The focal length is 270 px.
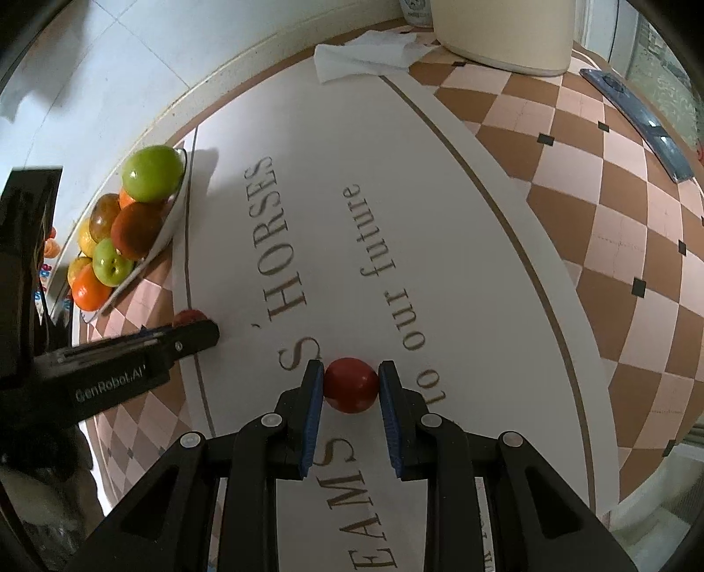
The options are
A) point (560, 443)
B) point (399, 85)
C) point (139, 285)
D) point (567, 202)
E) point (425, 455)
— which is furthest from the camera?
point (139, 285)

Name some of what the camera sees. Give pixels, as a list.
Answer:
- flat dark-blue strip (637, 128)
- cream container (502, 31)
- crumpled white tissue (364, 55)

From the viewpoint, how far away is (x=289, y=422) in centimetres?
8.0

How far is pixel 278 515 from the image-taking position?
13.5cm

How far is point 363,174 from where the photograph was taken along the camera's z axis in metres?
0.170

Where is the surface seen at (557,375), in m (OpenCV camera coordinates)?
(0.109, 0.040, 0.108)

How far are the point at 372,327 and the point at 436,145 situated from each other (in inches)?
5.13

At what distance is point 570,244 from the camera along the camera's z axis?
0.118 metres

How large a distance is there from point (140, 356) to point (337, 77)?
283 mm

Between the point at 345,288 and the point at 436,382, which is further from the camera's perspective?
the point at 345,288

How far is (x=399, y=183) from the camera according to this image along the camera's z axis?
161 mm

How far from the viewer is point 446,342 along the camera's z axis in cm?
13.2

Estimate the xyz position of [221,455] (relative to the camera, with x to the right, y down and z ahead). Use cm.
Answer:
(-3.8, 4.6, 6.5)

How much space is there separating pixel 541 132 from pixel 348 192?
0.158 m

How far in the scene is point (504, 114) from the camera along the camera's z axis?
0.148 metres

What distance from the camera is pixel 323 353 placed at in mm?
151

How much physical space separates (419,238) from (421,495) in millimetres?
144

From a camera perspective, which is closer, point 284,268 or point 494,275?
point 494,275
